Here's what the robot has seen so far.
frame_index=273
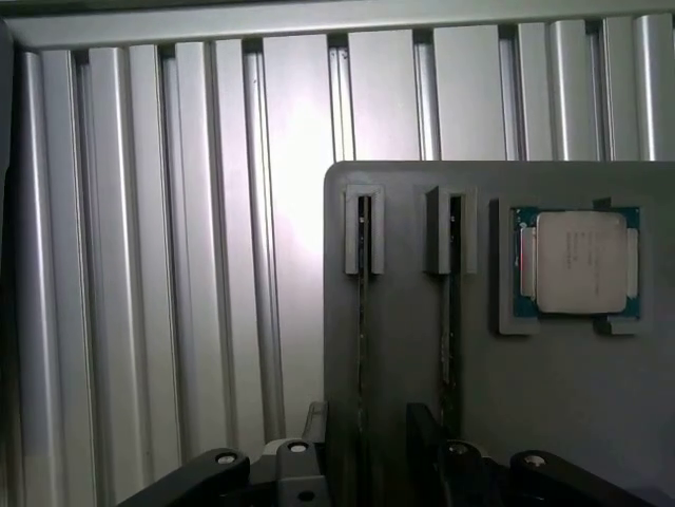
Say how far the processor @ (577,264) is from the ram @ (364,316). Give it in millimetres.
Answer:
90 mm
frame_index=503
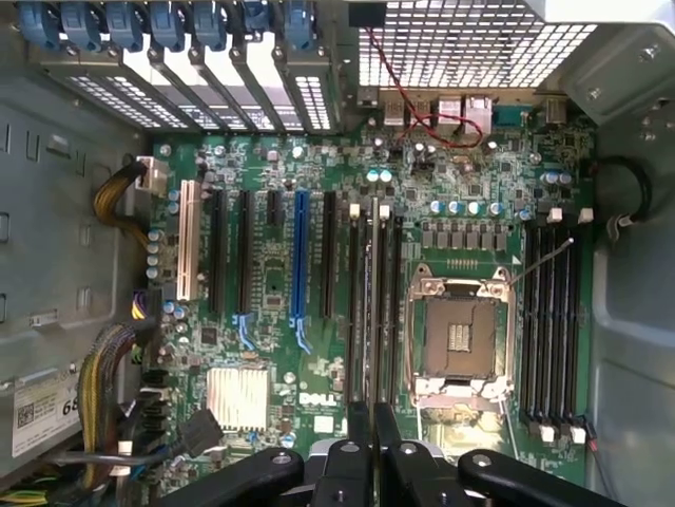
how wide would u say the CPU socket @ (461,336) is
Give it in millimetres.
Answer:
77 mm
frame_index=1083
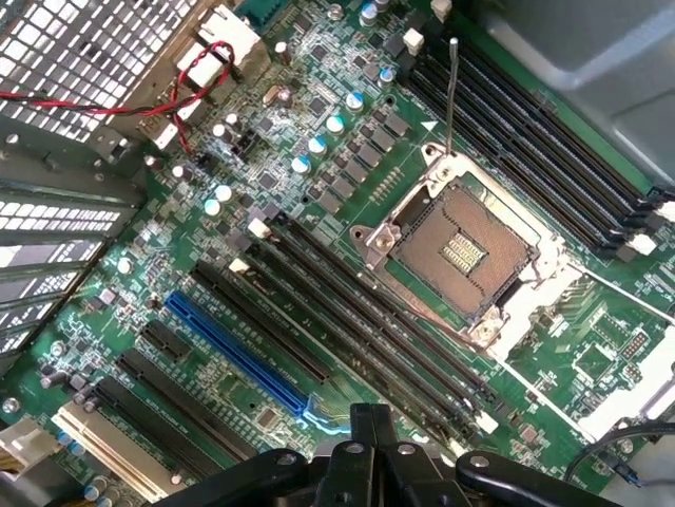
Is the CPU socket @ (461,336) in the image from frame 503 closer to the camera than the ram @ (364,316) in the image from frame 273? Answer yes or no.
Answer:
no
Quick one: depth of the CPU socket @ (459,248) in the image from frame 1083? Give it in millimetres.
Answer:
216 mm
